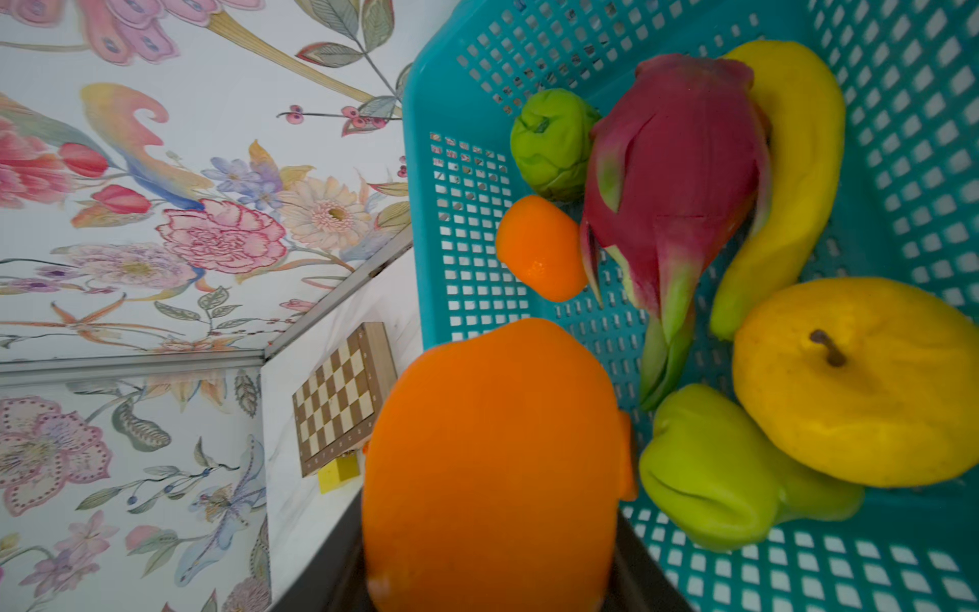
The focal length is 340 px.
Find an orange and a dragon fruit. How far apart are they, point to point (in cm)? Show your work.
Orange: pixel (538, 247), depth ≈ 22.7 cm
Dragon fruit: pixel (678, 164), depth ≈ 16.0 cm
Offset in the image plane ≈ 6.1 cm
Depth offset = 22.7 - 16.0 = 6.7 cm
Total distance = √(offset in the image plane² + depth offset²) = √(6.1² + 6.7²) = 9.1 cm
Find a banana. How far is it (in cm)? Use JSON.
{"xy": [797, 94], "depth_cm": 16.5}
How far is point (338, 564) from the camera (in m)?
0.063
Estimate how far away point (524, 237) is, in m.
0.230
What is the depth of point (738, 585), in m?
0.157
